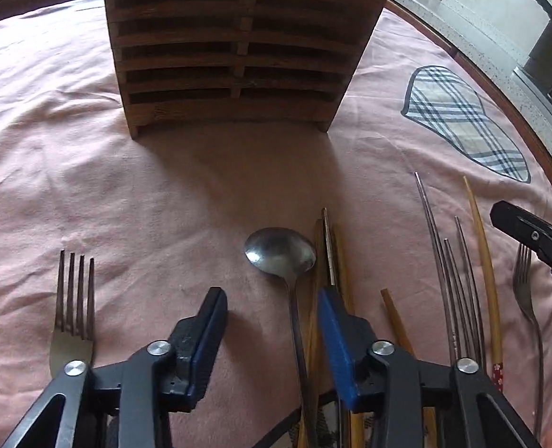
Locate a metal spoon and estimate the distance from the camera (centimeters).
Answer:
(282, 252), 13.8 centimeters

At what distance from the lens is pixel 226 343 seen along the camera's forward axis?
0.387 ft

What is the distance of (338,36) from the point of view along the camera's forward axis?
0.14m

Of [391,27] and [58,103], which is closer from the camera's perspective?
[58,103]

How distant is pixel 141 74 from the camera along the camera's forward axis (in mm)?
132

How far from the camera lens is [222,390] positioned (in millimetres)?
107

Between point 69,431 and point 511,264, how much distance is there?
268 mm

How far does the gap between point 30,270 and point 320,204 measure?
0.537ft

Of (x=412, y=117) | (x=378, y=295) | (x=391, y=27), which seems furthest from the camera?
(x=391, y=27)

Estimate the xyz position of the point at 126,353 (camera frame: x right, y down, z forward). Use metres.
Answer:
(-0.064, 0.056, 0.106)

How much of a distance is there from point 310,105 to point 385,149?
6.9cm

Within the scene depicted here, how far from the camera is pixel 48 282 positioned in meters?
0.11

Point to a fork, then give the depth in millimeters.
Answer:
(71, 349), 98 millimeters

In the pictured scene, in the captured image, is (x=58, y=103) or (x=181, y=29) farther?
(x=58, y=103)

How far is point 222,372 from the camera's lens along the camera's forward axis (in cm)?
11.1

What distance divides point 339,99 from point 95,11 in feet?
1.19

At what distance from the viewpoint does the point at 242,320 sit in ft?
0.41

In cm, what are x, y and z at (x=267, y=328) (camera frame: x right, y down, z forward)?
(-0.4, 4.7, 12.5)

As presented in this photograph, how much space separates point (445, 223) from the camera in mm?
182

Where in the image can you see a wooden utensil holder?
(246,27)
